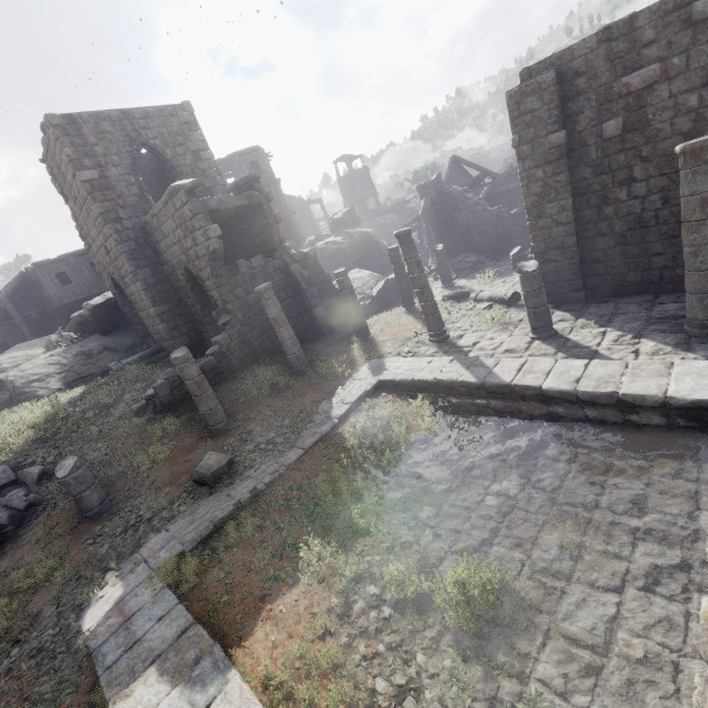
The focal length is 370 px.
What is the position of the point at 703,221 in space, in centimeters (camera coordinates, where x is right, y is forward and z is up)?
(688, 732, 261)

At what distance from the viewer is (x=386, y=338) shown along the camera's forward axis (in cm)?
1470

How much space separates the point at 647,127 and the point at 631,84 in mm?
1102

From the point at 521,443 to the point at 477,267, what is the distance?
15.7 meters

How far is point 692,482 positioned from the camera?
5402 millimetres

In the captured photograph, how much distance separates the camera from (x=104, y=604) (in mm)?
6716

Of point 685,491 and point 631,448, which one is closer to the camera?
point 685,491

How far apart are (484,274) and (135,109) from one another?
683 inches

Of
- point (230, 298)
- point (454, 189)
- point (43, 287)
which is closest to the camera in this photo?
point (230, 298)

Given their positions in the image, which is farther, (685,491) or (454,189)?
(454,189)

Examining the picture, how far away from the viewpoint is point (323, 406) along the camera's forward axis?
11.0 m

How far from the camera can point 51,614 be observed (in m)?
6.90

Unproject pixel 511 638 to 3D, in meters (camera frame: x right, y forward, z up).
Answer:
(1.88, 4.40, -3.40)

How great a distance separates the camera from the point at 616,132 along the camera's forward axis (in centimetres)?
967

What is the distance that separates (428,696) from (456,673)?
40 centimetres

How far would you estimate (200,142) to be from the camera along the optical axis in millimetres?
18118

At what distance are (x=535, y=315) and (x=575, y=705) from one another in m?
8.62

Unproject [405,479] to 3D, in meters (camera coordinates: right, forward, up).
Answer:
(1.07, 7.69, -2.62)

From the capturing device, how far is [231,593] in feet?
20.5

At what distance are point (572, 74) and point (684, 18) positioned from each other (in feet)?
7.19

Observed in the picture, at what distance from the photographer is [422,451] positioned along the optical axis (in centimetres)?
830

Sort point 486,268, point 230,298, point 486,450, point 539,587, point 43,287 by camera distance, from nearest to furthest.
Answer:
point 539,587
point 486,450
point 230,298
point 486,268
point 43,287

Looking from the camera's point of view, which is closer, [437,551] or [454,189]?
[437,551]
